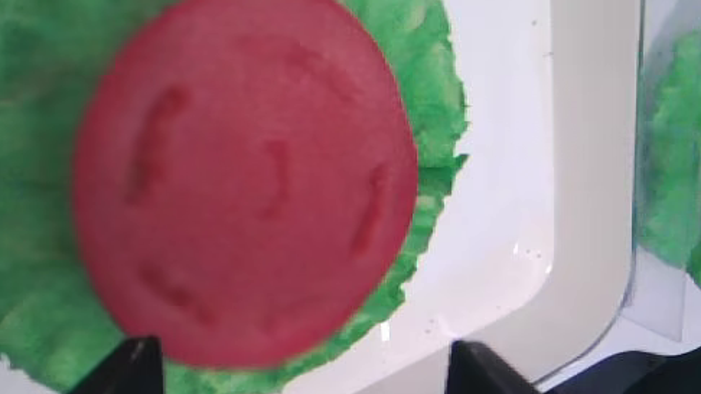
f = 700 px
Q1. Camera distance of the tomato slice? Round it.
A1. 5 in

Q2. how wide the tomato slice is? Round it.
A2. 3 in

